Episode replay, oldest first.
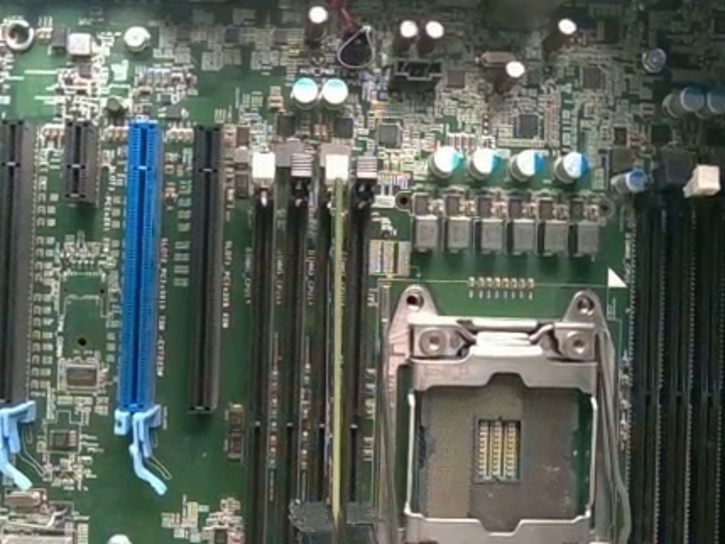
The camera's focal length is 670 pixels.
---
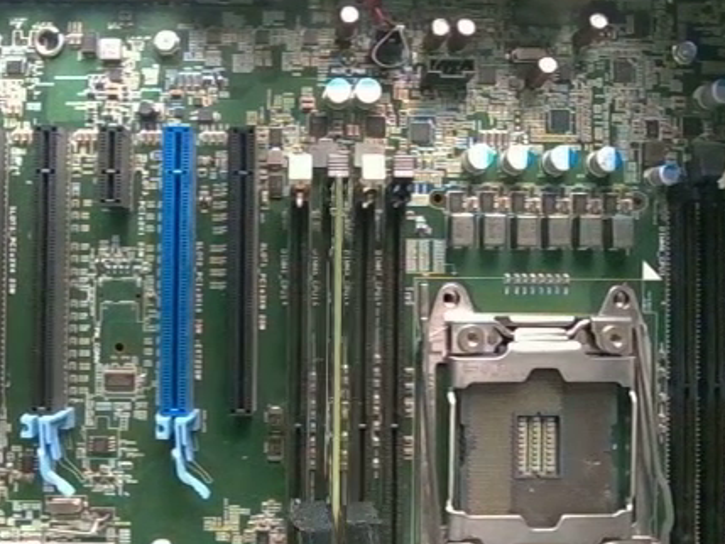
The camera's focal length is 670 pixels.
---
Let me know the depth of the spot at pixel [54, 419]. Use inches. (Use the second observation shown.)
7.7 in
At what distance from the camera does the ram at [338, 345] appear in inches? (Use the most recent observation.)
8.4 in
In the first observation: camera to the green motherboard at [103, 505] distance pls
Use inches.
8.2 in
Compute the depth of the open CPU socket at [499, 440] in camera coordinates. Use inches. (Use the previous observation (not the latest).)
8.7 in
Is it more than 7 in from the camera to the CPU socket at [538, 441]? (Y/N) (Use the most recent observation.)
Y
